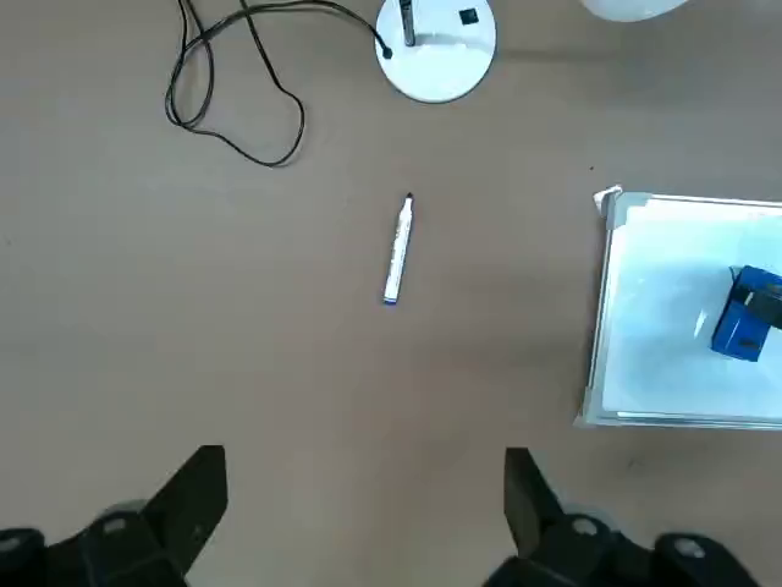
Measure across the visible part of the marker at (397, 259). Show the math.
Physical size: about 13.4 cm
Edges: (389, 303), (410, 194)
Size in the image = sqrt((410 - 389)^2 + (303 - 194)^2) = 111 px
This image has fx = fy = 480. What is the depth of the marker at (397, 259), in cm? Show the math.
Depth = focal length * physical size / size in the image = 480 * 13.4 / 111 = 57.9 cm
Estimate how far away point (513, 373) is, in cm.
61.0
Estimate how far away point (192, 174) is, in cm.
56.7
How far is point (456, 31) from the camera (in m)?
0.536
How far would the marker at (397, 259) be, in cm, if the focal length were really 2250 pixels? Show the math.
Depth = focal length * physical size / size in the image = 2250 * 13.4 / 111 = 271.6 cm
